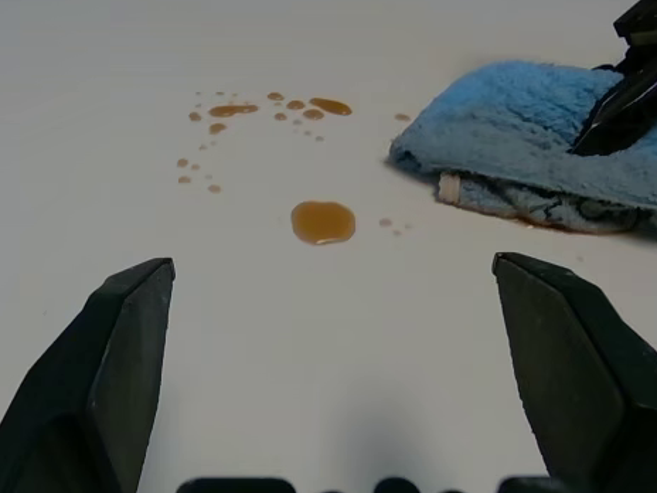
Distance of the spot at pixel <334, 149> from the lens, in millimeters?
approximately 315 mm

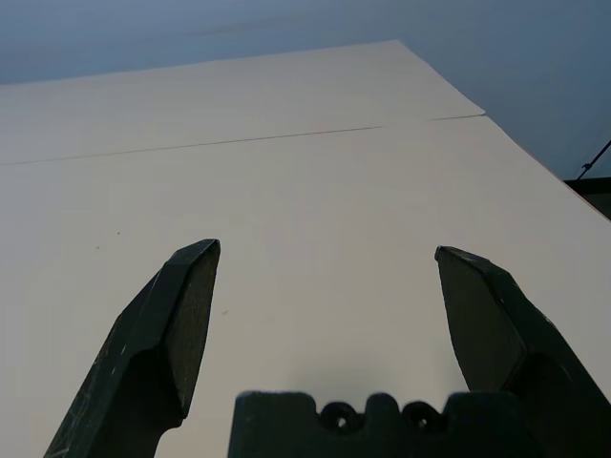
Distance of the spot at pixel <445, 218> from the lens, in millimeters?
approximately 288 mm

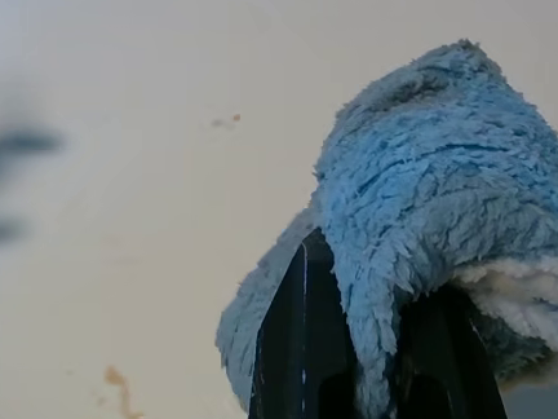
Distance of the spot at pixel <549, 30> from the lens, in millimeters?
approximately 292 mm

